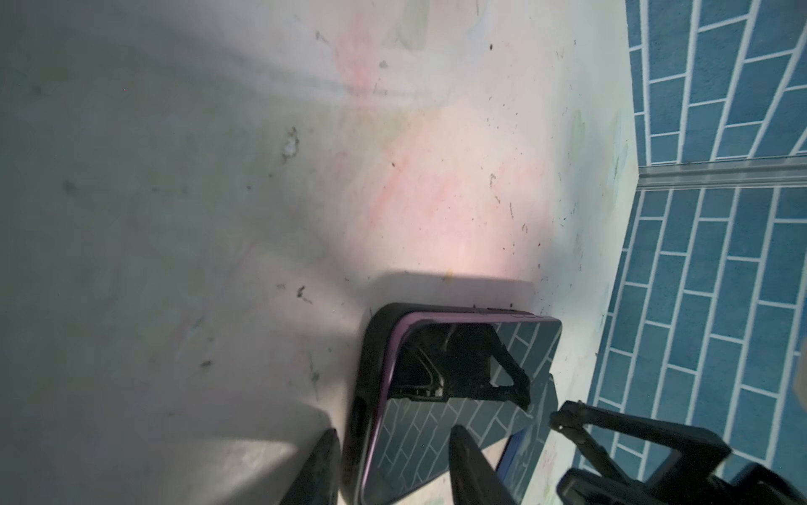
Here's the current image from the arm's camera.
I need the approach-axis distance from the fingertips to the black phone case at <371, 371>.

0.9 centimetres

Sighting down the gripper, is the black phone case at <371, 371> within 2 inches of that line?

Yes

